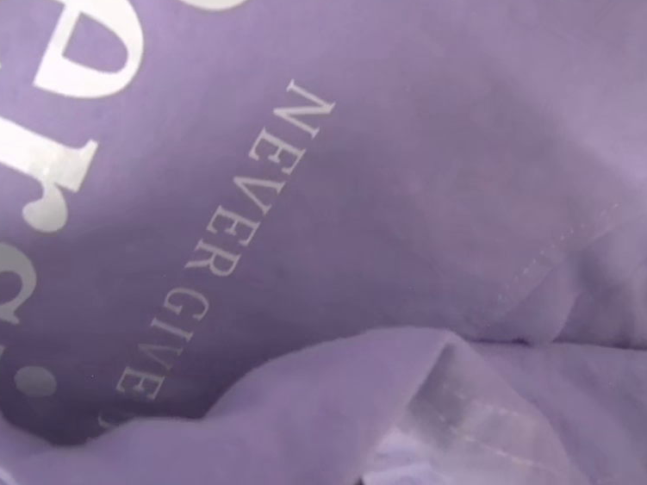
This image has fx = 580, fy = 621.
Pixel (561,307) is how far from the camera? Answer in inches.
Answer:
6.5in
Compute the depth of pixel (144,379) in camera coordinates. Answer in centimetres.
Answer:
15.8cm
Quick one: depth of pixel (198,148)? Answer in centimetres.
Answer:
12.2cm
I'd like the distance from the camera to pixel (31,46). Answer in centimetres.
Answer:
10.3cm
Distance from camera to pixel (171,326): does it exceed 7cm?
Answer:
yes
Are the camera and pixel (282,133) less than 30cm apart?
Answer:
yes
